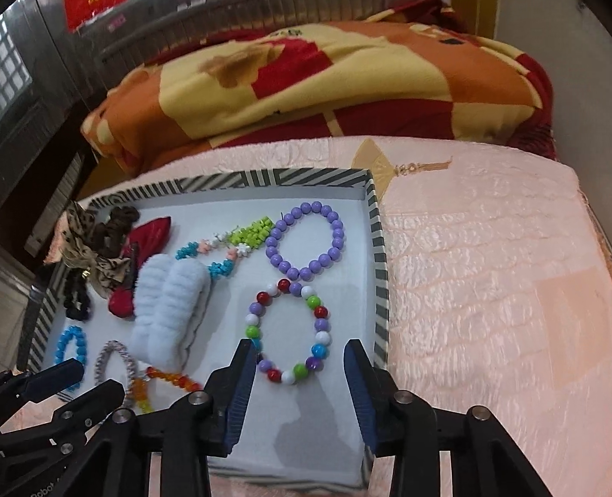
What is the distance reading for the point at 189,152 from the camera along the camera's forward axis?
0.899 ft

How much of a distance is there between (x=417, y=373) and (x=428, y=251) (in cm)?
9.9

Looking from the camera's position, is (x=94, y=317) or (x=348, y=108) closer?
(x=94, y=317)

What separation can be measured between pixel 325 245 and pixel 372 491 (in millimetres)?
186

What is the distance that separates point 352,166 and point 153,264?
193mm

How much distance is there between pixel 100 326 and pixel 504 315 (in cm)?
36.0

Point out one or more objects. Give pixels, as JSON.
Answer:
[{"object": "purple bead bracelet", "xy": [338, 233]}, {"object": "multicolour bead bracelet", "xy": [321, 312]}]

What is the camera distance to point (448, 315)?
0.564ft

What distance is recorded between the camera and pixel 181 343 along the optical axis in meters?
0.158

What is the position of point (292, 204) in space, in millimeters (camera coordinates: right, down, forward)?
(-12, -40, 238)

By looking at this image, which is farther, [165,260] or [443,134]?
[443,134]

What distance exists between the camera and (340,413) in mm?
142

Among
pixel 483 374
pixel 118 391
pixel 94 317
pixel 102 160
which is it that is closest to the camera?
pixel 118 391

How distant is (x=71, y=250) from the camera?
0.208 meters

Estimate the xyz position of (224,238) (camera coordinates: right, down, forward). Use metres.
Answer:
(-0.069, -0.009, 0.217)

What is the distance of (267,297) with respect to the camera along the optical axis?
18.7 centimetres

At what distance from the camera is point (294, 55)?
0.227m

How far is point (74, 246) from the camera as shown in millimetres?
212
